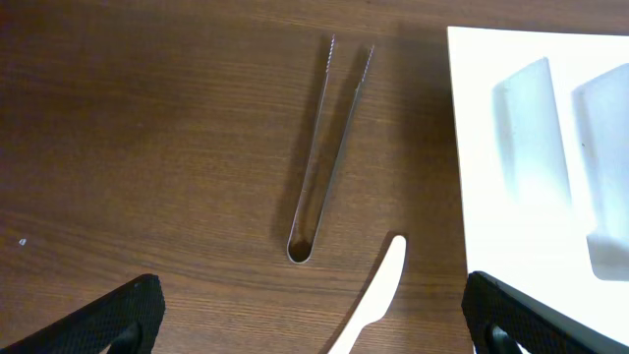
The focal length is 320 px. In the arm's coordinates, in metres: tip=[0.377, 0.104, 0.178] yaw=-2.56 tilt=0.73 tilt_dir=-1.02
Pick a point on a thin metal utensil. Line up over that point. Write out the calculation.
Thin metal utensil: at (300, 260)
Where the gripper would land: (309, 275)
Error right in the image ≈ -0.008 m
Error up in the image ≈ 0.013 m
Image right, in the arm's axes = (cos(yaw), sin(yaw)) = (cos(-2.56), sin(-2.56)) = (-0.836, -0.549)
Image up, in the arm's axes = (-sin(yaw), cos(yaw)) = (0.549, -0.836)
Move = error right × image right + error up × image up = -0.008 × (-0.836, -0.549) + 0.013 × (0.549, -0.836) = (0.014, -0.006) m
Target = tip + move = (0.377, 0.104) + (0.014, -0.006) = (0.391, 0.098) m
Length of the move = √(0.014² + (-0.006)²) = 0.015 m
Lined up before moving (within 0.02 m)? 0.015 < 0.02, so yes
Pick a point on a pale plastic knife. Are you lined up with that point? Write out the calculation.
Pale plastic knife: at (376, 300)
Where the gripper would land: (309, 275)
Error right in the image ≈ 0.058 m
Error up in the image ≈ -0.020 m
Image right, in the arm's axes = (cos(yaw), sin(yaw)) = (cos(-2.56), sin(-2.56)) = (-0.836, -0.549)
Image up, in the arm's axes = (-sin(yaw), cos(yaw)) = (0.549, -0.836)
Move = error right × image right + error up × image up = 0.058 × (-0.836, -0.549) + (-0.020) × (0.549, -0.836) = (-0.059, -0.015) m
Target = tip + move = (0.377, 0.104) + (-0.059, -0.015) = (0.318, 0.089) m
Length of the move = √((-0.059)² + (-0.015)²) = 0.061 m
Lined up (within 0.02 m)? 0.061 ≥ 0.02, so no
